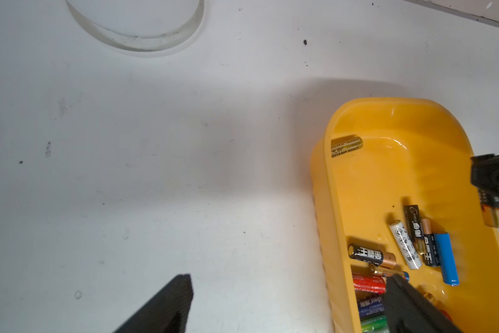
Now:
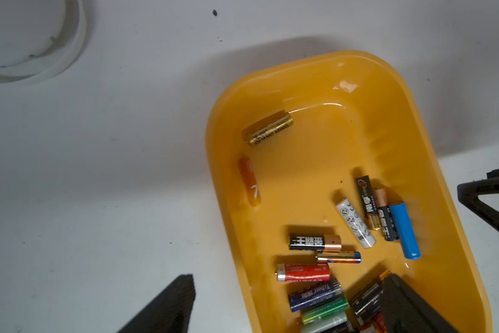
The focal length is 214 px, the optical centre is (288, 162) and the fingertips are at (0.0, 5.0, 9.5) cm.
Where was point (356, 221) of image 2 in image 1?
[408, 243]
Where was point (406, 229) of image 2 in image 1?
[447, 257]
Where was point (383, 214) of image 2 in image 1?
[427, 241]
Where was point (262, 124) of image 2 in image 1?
[340, 142]
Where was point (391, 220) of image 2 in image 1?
[434, 247]
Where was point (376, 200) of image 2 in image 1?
[423, 227]
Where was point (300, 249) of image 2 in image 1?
[361, 259]
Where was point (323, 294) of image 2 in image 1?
[378, 305]
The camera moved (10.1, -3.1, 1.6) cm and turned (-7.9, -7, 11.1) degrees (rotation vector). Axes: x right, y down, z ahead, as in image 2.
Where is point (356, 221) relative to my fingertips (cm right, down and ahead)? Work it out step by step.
Match in image 1: (408, 243)
Lens distortion: small
Corrected for the turn = (408, 243) rotated by (7.9, 7, -11.1) degrees = (451, 188)
Shift in x = 451 - 356 = 95 px
Pixels from centre = 451 - 288 = 163 px
Depth = (focal length * move right - pixels from centre * move ahead) / shift = (214 * 10.1 - 163 * 1.6) / 95 = (2161.4 - 260.8) / 95 = 1900.6 / 95 = 20.0 cm
Right of the camera ≈ 6.3 cm
Down from the camera ≈ 5.2 cm
From the fingertips = (right, down, depth) - fingertips = (6.3, 5.2, 20.0) - (0.0, 5.0, 9.5) = (6.3, 0.2, 10.5) cm
Between the fingers? no
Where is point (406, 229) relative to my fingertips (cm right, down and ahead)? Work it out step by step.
Match in image 1: (447, 257)
Lens distortion: small
Corrected for the turn = (447, 257) rotated by (7.9, 7, -11.1) degrees = (498, 196)
Shift in x = 498 - 406 = 92 px
Pixels from centre = 498 - 288 = 210 px
Depth = (focal length * move right - pixels from centre * move ahead) / shift = (214 * 10.1 - 210 * 1.6) / 92 = (2161.4 - 336) / 92 = 1825.4 / 92 = 19.8 cm
Right of the camera ≈ 10.9 cm
Down from the camera ≈ 5.8 cm
From the fingertips = (right, down, depth) - fingertips = (10.9, 5.8, 19.8) - (0.0, 5.0, 9.5) = (10.9, 0.8, 10.3) cm
Between the fingers? no
